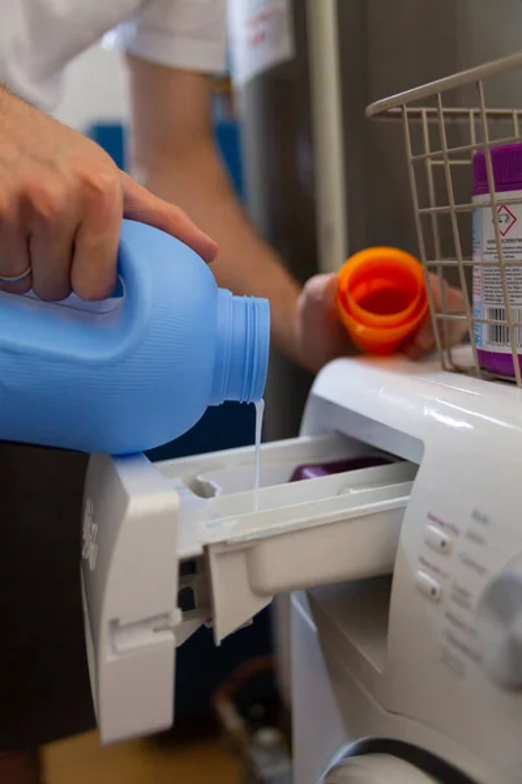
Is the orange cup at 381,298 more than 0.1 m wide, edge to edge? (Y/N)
N

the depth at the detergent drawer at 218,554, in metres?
Depth: 0.548 m.

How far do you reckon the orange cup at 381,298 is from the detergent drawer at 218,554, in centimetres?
Around 25.0 cm.

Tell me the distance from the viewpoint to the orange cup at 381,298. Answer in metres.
Somewhere near 0.727 m.

